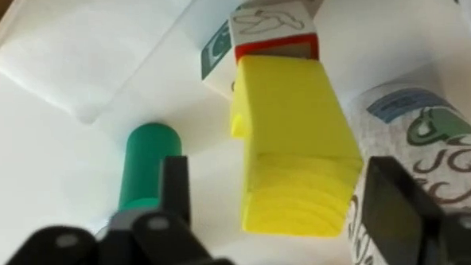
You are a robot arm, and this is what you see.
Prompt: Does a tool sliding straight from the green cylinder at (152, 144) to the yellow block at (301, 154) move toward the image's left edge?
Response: no

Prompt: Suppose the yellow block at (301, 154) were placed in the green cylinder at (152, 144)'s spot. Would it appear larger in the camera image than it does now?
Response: no

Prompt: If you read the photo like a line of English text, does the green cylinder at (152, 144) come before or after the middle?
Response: before

